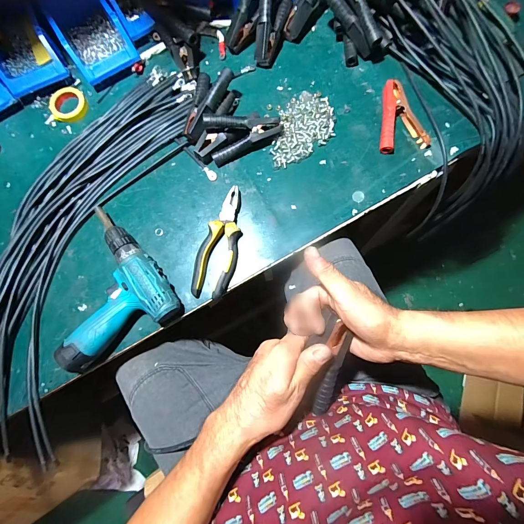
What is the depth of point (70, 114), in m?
0.581
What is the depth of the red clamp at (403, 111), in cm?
53.6
